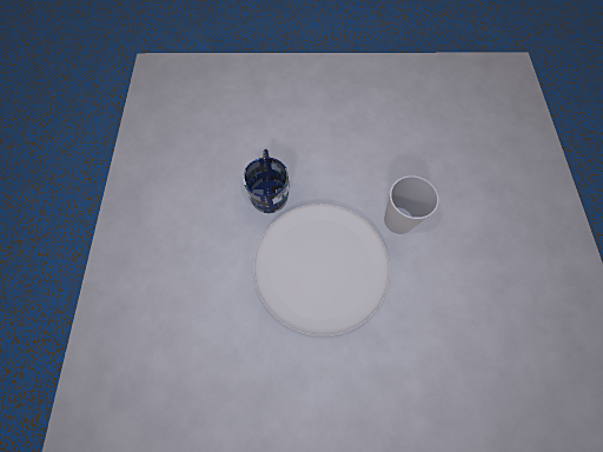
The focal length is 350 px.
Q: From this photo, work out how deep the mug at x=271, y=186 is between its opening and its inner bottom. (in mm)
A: 80 mm
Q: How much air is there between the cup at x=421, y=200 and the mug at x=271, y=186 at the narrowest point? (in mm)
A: 193 mm
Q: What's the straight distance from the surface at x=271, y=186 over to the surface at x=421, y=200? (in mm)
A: 311 mm
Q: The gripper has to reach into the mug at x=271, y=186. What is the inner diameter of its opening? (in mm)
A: 82 mm
